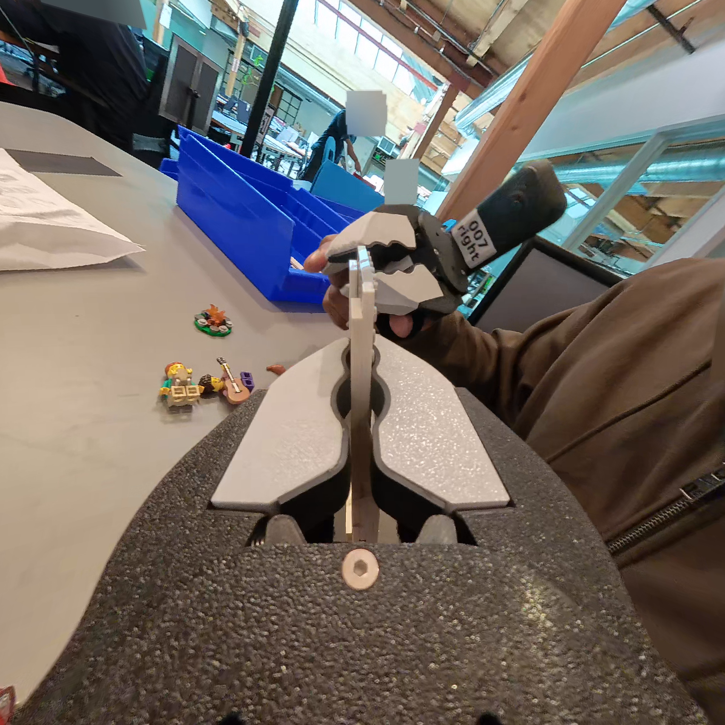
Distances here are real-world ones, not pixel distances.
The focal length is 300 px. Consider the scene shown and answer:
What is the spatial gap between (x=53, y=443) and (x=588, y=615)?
0.706 feet

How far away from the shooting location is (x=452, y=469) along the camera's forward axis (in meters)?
0.070

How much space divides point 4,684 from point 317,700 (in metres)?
0.135

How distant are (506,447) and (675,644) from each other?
0.184 meters

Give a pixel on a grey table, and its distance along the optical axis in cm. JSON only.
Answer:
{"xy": [98, 282], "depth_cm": 25.4}

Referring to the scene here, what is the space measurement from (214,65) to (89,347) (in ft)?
6.200

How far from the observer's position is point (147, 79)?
1549 millimetres

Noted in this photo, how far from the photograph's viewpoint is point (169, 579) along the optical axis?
0.052 meters

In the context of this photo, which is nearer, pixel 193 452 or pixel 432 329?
pixel 193 452

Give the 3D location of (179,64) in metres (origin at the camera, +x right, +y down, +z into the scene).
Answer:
(-0.790, -1.288, 1.314)

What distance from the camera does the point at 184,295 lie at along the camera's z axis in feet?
0.989

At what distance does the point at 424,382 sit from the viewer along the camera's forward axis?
9.8 cm

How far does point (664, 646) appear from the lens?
0.503 feet

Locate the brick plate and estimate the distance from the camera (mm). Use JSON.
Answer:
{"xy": [362, 313], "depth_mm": 88}

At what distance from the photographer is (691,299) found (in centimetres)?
24.8

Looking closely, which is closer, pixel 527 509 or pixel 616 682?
pixel 616 682

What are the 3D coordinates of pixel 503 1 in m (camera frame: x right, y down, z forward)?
(1.661, -4.254, 3.582)

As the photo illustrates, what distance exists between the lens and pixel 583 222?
8.579 ft
